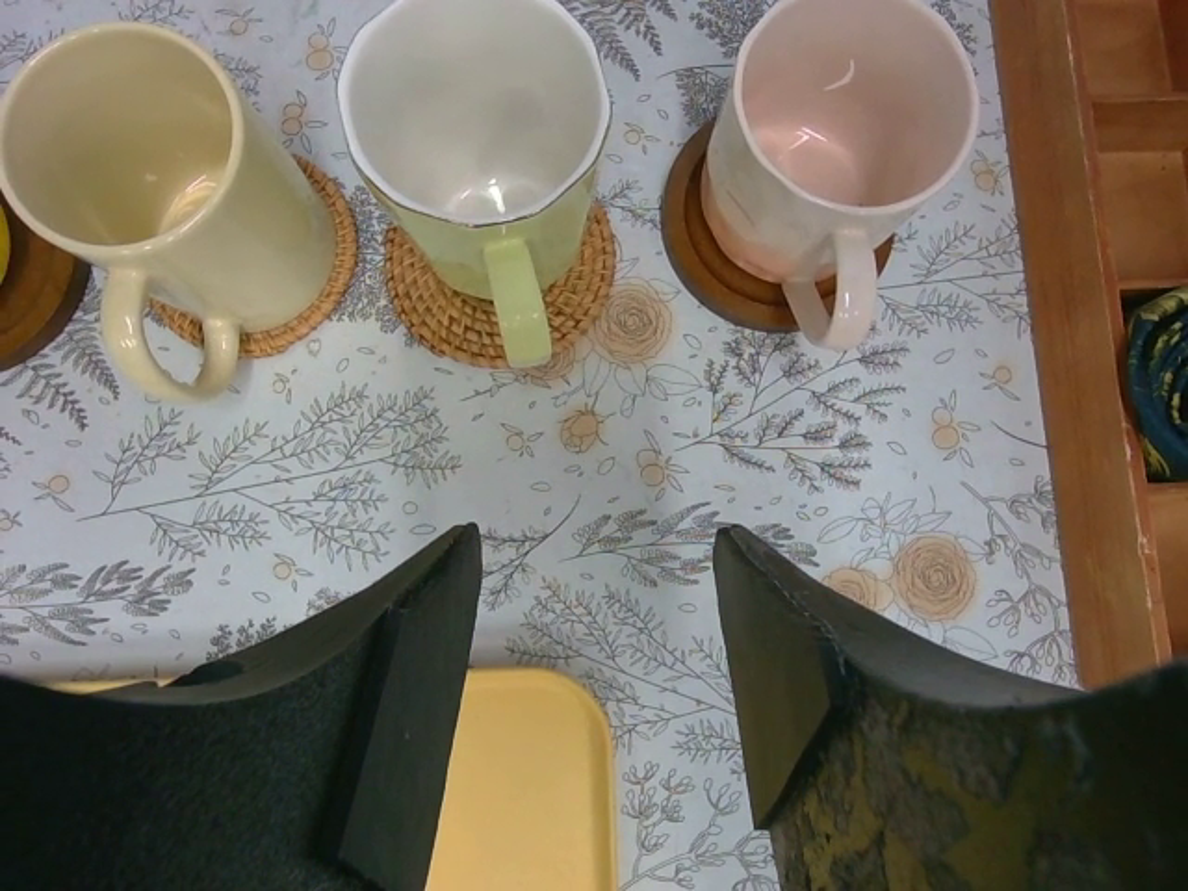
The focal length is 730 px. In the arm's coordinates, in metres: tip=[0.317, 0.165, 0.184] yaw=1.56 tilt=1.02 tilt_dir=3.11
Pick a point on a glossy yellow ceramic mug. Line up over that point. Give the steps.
Glossy yellow ceramic mug: pixel (138, 162)
Where the gripper would land: (592, 553)
Error right in the picture ≈ -0.183 m
Error up in the picture ≈ 0.155 m
Picture right, in the arm's axes = (cos(yaw), sin(yaw)) = (cos(1.56), sin(1.56)) = (0.011, 1.000)
Picture up, in the arm's axes = (-sin(yaw), cos(yaw)) = (-1.000, 0.011)
Move = error right * picture right + error up * picture up = -0.183 * (0.011, 1.000) + 0.155 * (-1.000, 0.011) = (-0.157, -0.181) m
New position = tip + move = (0.317, 0.165) + (-0.157, -0.181) = (0.160, -0.016) m
Distance to move = sqrt((-0.157)^2 + (-0.181)^2) = 0.240 m
Lined up before moving (within 0.02 m)? 0.240 >= 0.02, so no
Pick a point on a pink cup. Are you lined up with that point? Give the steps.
Pink cup: pixel (847, 121)
Where the gripper would land: (592, 553)
Error right in the picture ≈ 0.111 m
Error up in the picture ≈ 0.186 m
Picture right, in the arm's axes = (cos(yaw), sin(yaw)) = (cos(1.56), sin(1.56)) = (0.011, 1.000)
Picture up, in the arm's axes = (-sin(yaw), cos(yaw)) = (-1.000, 0.011)
Move = error right * picture right + error up * picture up = 0.111 * (0.011, 1.000) + 0.186 * (-1.000, 0.011) = (-0.185, 0.113) m
New position = tip + move = (0.317, 0.165) + (-0.185, 0.113) = (0.132, 0.278) m
Distance to move = sqrt((-0.185)^2 + 0.113^2) = 0.217 m
Lined up (within 0.02 m)? 0.217 >= 0.02, so no
